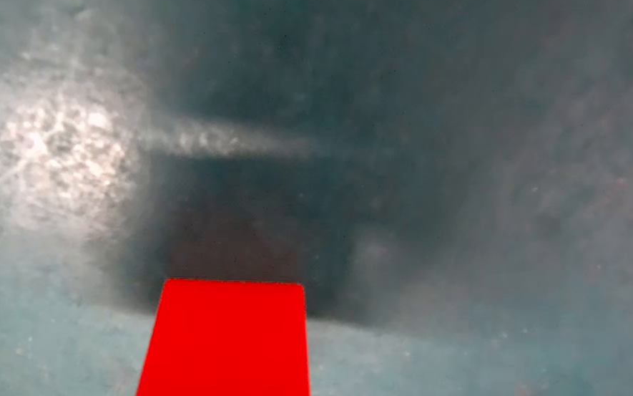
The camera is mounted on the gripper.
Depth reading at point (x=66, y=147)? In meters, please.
0.090
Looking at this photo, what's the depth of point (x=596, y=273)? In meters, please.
0.118
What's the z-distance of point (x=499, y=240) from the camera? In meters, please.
0.111
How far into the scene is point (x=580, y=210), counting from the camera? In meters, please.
0.109
